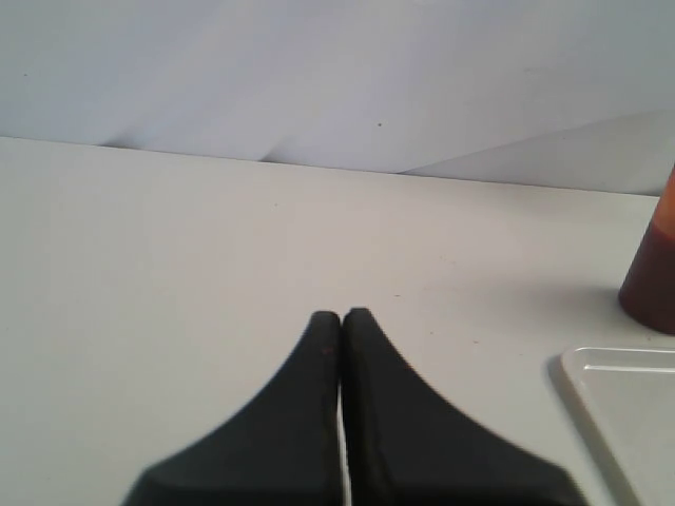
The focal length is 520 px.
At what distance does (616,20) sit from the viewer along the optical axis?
587 millimetres

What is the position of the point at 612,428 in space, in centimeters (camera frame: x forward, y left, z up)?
(32.9, -17.3, -12.5)

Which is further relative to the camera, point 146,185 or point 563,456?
point 146,185

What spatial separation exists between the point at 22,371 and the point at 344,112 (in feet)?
1.423

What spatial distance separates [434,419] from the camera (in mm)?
74

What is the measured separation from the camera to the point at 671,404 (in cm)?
35.1

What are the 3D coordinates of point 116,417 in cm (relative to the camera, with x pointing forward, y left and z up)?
(30.3, 12.7, -10.9)

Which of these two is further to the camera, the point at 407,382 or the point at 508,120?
the point at 508,120

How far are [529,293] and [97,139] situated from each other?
522 millimetres

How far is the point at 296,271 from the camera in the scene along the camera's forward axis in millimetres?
446

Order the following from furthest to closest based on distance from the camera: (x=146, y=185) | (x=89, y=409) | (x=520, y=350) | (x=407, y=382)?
(x=146, y=185)
(x=520, y=350)
(x=89, y=409)
(x=407, y=382)

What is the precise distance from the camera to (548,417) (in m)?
0.332

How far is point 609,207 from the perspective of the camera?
0.663 metres

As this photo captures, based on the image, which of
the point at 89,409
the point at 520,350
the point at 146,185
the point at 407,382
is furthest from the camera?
the point at 146,185

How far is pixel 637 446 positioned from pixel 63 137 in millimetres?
650

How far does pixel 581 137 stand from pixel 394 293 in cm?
39.4

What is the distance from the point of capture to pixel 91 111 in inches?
24.27

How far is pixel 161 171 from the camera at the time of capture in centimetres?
59.5

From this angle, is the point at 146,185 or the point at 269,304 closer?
the point at 269,304

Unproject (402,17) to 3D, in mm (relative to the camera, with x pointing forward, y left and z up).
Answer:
(574, -73, 233)

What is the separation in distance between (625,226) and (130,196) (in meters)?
0.559

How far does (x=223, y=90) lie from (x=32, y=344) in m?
0.360

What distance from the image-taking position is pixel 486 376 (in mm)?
358
